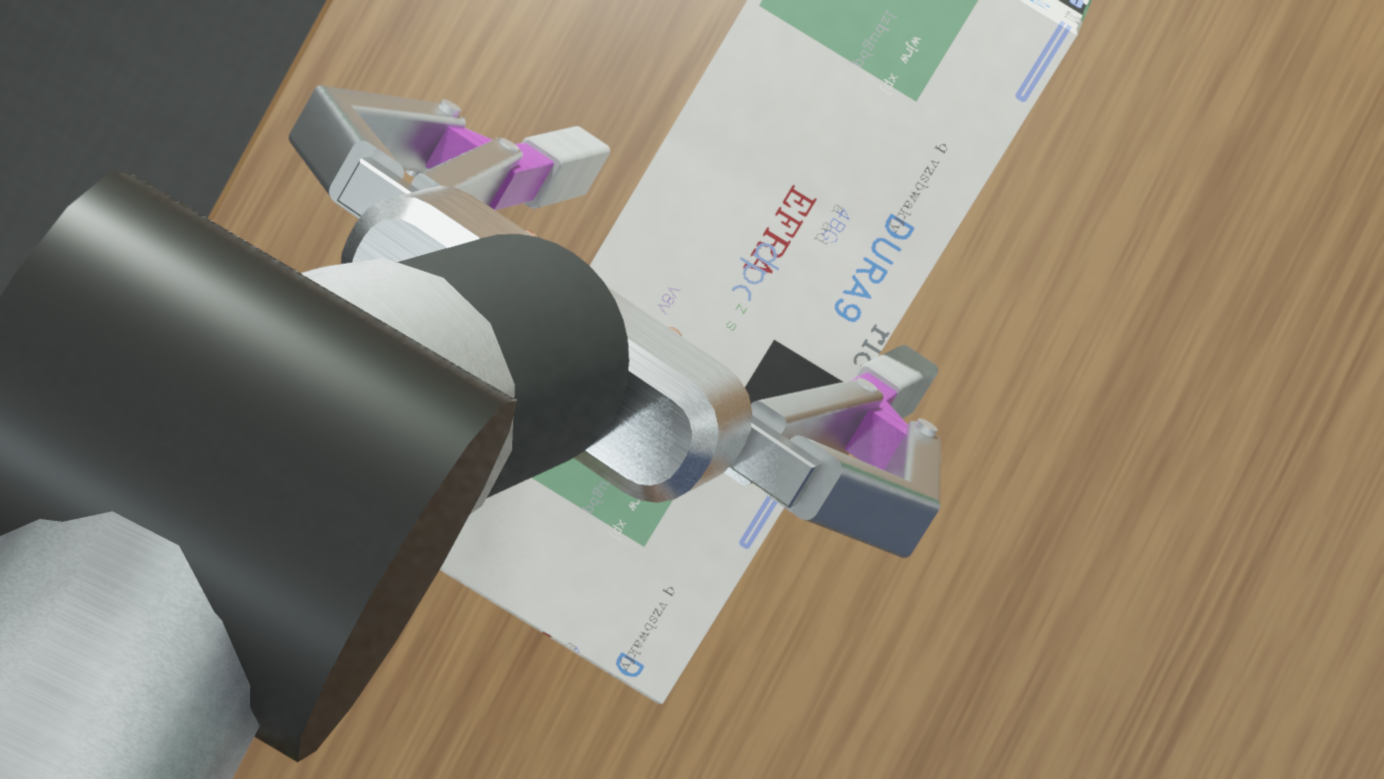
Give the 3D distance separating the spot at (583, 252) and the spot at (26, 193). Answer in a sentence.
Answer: The straight-line distance between the spot at (583, 252) and the spot at (26, 193) is 83.3 cm.
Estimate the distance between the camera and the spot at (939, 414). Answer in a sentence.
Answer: From the viewpoint of this photo, the spot at (939, 414) is 122.6 cm away.
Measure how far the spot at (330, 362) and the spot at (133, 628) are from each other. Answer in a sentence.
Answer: Measured point to point, the spot at (330, 362) and the spot at (133, 628) are 4.9 cm apart.
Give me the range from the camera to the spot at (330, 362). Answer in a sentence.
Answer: In this image, the depth of the spot at (330, 362) is roughly 63.2 cm.
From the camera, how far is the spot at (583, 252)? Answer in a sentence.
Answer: The picture puts the spot at (583, 252) at a depth of 123.2 cm.
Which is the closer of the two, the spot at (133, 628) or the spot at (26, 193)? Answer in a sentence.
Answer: For the spot at (133, 628) versus the spot at (26, 193), closer to the camera is the spot at (133, 628).
